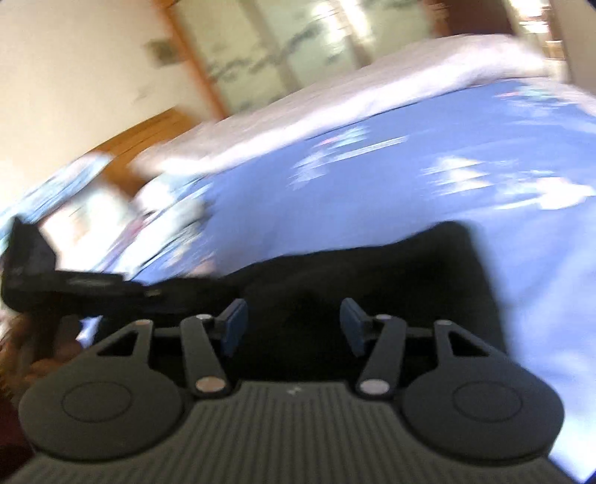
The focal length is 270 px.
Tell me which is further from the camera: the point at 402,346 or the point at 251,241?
the point at 251,241

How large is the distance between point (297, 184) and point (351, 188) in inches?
6.97

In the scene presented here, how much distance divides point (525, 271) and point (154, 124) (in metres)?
1.978

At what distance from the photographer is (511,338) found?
17.1cm

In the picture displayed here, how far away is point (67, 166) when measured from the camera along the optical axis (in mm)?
725

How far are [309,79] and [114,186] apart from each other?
1.707 meters

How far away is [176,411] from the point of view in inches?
1.77

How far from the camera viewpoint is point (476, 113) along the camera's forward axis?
20.78 inches

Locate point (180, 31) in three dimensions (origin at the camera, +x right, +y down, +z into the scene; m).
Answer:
(-1.056, -1.906, 1.852)

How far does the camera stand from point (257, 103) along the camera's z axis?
2.237m

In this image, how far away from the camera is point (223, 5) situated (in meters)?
1.683

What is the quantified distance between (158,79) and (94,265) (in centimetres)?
166.8

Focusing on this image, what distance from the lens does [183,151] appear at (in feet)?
4.355

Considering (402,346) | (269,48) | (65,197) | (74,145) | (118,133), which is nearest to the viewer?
(402,346)

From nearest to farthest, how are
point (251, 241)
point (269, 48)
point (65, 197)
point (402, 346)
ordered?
1. point (402, 346)
2. point (251, 241)
3. point (65, 197)
4. point (269, 48)

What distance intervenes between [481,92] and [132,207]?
1.363 metres

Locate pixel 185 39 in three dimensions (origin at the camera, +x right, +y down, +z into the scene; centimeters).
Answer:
(-100.2, -182.3, 189.7)

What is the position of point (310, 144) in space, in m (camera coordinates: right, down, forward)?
(0.048, -0.319, 0.891)

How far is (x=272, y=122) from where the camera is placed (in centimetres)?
117.0

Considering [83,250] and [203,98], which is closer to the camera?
[83,250]

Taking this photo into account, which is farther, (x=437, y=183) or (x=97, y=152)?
(x=97, y=152)

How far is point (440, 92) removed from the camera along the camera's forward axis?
71.6 cm

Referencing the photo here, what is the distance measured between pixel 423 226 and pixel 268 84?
2241mm
